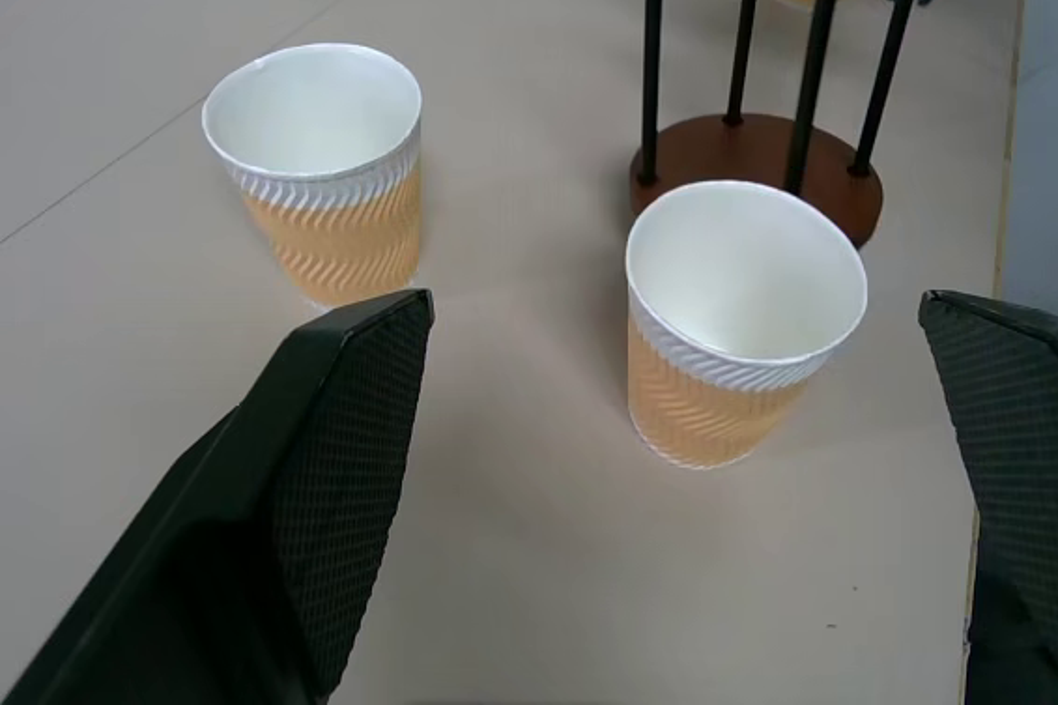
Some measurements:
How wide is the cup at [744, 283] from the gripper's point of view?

6.6 centimeters

